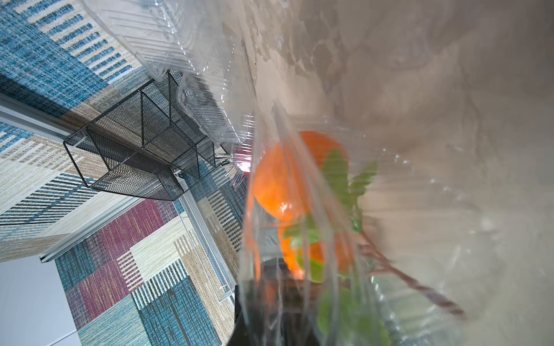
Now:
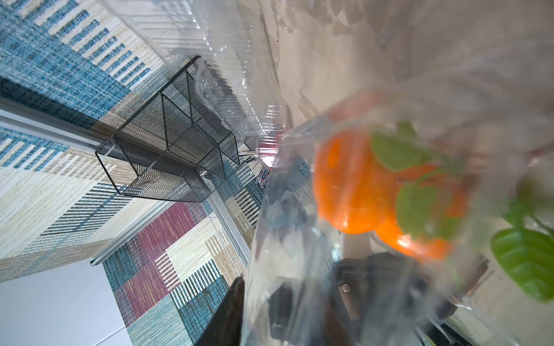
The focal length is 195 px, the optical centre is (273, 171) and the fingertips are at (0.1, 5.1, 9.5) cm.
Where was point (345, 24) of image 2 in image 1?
[303, 70]
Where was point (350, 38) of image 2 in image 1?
[306, 80]
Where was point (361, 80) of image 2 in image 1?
[315, 111]
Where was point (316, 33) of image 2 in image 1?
[284, 68]
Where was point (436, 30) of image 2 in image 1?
[357, 90]
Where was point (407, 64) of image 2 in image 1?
[342, 109]
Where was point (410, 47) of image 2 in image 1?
[342, 97]
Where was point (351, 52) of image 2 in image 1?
[306, 90]
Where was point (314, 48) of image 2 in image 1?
[283, 79]
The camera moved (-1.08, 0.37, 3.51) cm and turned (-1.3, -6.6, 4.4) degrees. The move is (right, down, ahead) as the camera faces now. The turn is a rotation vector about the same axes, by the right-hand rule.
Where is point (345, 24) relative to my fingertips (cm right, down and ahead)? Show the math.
Same point in image 1: (303, 70)
Lens distortion: small
With the camera's turn undone = (303, 70) rotated by (1.3, 6.6, -4.4) degrees = (319, 59)
Disparity in y = 59 - 24 = 35 px
Pixels from centre = 59 - 171 = -112 px
Depth = (focal length * move down - pixels from centre * move ahead) / disparity = (195 * 0.37 - (-112) * 3.51) / 35 = (72.15 - (-393.12)) / 35 = 465.27 / 35 = 13.3 cm
Right of the camera: about 5.0 cm
Down from the camera: about -9.4 cm
From the fingertips = (right, down, depth) - fingertips = (5.0, -9.4, 13.3) - (0.1, 5.1, 9.5) = (4.9, -14.5, 3.8) cm
Is that point where the fingertips would close? no
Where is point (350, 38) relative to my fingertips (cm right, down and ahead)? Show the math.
Same point in image 1: (306, 80)
Lens distortion: small
With the camera's turn undone = (306, 80) rotated by (1.3, 6.6, -4.4) degrees = (323, 69)
Disparity in y = 69 - 38 = 31 px
Pixels from centre = 69 - 171 = -102 px
Depth = (focal length * move down - pixels from centre * move ahead) / disparity = (195 * 0.37 - (-102) * 3.51) / 31 = (72.15 - (-358.02)) / 31 = 430.17 / 31 = 13.9 cm
Right of the camera: about 5.5 cm
Down from the camera: about -8.9 cm
From the fingertips = (right, down, depth) - fingertips = (5.5, -8.9, 13.9) - (0.1, 5.1, 9.5) = (5.4, -14.0, 4.4) cm
Is that point where the fingertips would close? no
